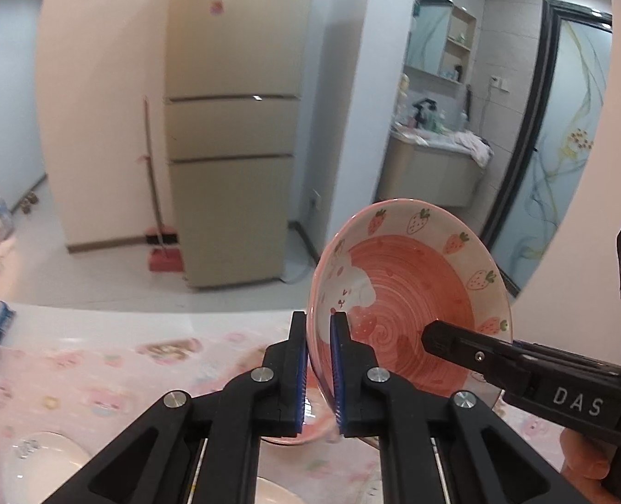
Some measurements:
Question: Where along the depth axis is the beige refrigerator at pixel (229, 123), counting from the camera? Use centimetres.
Answer: 95.3 cm

Question: Where along the depth axis is the broom at pixel (156, 197), counting from the camera? Use centimetres.
Answer: 125.5 cm

Question: Where along the depth axis is the pink strawberry bowl at pixel (414, 302), counting from the camera? Use centimetres.
Answer: 16.7 cm

Question: Where along the depth axis is the spot at (368, 59), counting from the camera? Use centimetres.
Answer: 100.1 cm

Question: Where along the depth axis is the spot at (241, 395), counting from the camera? Use centimetres.
Answer: 7.1 cm

Question: Where along the depth axis is the spot at (507, 250), counting from the camera? Use centimetres.
Answer: 171.8 cm

Question: Measured from the camera, is the spot at (202, 196) farther than the spot at (506, 179)? Return a boolean.
Answer: False

Question: Looking at this photo, is the spot at (168, 343) or the spot at (292, 167) farther from where the picture was taken?
Answer: The spot at (292, 167)

